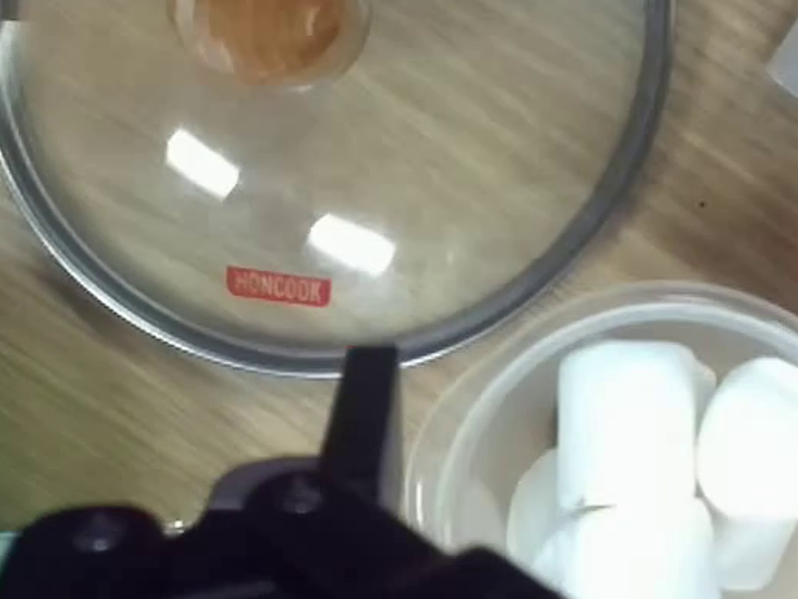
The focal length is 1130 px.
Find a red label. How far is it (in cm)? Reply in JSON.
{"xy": [254, 282], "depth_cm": 26.6}
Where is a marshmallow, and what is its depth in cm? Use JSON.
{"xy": [633, 383], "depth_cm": 20.4}
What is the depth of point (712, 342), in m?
0.211
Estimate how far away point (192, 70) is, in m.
0.281
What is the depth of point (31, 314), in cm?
29.0
